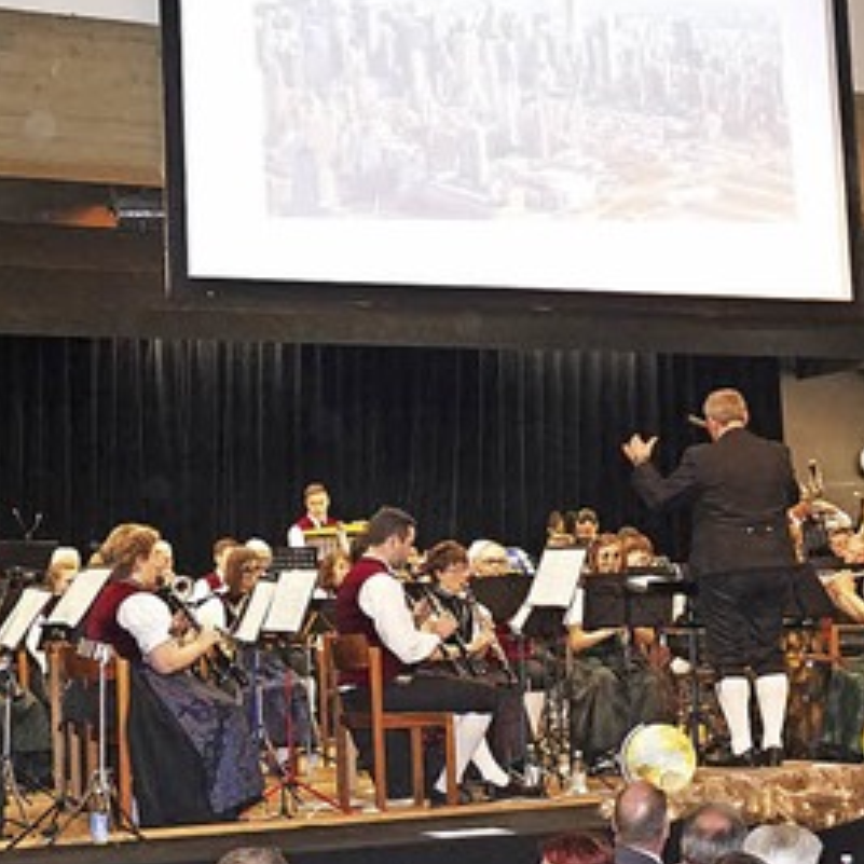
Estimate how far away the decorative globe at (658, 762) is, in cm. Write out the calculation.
Endpoints: (618, 758), (698, 758)
Physical size ≈ 29.5 cm
Apparent size = 698 − 618 = 80 px
Focal length ≈ 1970 px
Depth = focal length × physical size / apparent size = 1970 × 29.5 / 80 = 726.4 cm
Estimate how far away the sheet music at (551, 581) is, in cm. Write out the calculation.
Endpoints: (524, 603), (586, 550)
Physical size ≈ 32.7 cm
Apparent size = √((586 − 524)² + (603 − 550)²) = 82 px
Depth = focal length × physical size / apparent size = 1970 × 32.7 / 82 = 785.6 cm
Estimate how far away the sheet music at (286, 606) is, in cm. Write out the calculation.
Endpoints: (299, 570), (281, 634)
Physical size ≈ 25.4 cm
Apparent size = √((299 − 281)² + (634 − 570)²) = 66 px
Depth = focal length × physical size / apparent size = 1970 × 25.4 / 66 = 758.2 cm
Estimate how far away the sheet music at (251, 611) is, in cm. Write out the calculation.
Endpoints: (269, 580), (241, 642)
Physical size ≈ 26.8 cm
Apparent size = √((269 − 241)² + (642 − 580)²) = 68 px
Depth = focal length × physical size / apparent size = 1970 × 26.8 / 68 = 776.4 cm
